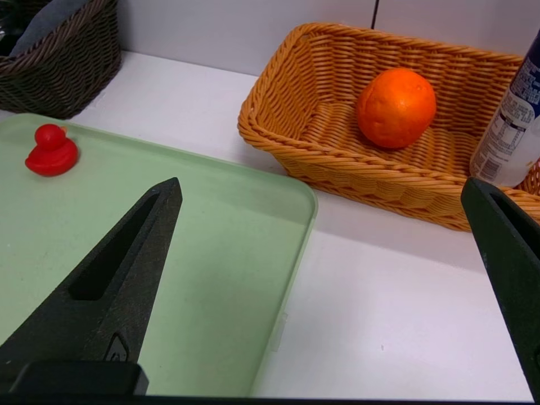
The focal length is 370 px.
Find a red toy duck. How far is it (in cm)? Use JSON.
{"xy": [52, 159], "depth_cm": 36.4}
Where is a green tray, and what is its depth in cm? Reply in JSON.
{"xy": [17, 223], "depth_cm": 34.2}
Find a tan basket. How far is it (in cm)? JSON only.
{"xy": [297, 118], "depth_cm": 39.1}
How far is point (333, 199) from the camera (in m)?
0.360
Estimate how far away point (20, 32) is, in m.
0.466
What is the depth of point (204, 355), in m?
0.272
